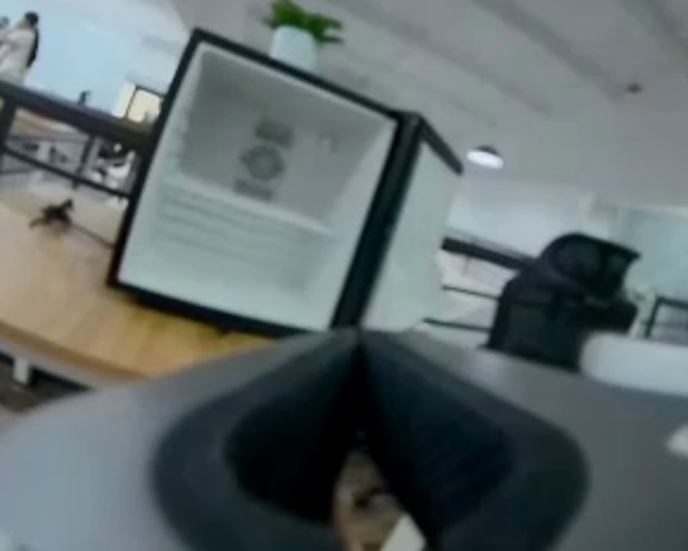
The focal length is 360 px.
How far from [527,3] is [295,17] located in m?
3.634

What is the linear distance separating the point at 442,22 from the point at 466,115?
161.4 cm

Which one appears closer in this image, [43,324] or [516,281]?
[43,324]

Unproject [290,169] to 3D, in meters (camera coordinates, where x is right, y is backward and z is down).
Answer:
(-0.122, -0.772, -0.231)

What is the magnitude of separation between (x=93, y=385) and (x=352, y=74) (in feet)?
16.067

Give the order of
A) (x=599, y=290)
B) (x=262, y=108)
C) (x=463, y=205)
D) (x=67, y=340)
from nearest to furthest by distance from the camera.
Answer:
(x=67, y=340), (x=262, y=108), (x=599, y=290), (x=463, y=205)

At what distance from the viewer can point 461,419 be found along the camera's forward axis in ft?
0.260

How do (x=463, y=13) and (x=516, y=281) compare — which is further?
(x=463, y=13)

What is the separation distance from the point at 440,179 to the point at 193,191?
1.828 ft

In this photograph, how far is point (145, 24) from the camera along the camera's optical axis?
333.6cm

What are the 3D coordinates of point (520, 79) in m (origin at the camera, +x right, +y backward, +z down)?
(2.462, -4.018, -2.522)

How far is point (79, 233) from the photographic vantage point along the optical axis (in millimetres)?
747

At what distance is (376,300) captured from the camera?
2.202 ft

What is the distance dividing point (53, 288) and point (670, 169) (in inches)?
265.03

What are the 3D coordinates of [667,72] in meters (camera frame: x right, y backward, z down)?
(3.916, -2.848, -2.061)

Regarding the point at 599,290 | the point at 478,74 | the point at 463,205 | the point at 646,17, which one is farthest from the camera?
the point at 463,205

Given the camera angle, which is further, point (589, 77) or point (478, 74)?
point (478, 74)

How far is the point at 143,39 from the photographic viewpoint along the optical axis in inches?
134.47

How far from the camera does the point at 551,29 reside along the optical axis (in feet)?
9.624

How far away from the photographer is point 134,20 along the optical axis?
3.272 metres

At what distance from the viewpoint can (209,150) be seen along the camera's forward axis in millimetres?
707

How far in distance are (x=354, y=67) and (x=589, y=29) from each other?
118.54 inches

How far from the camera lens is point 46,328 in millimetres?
428
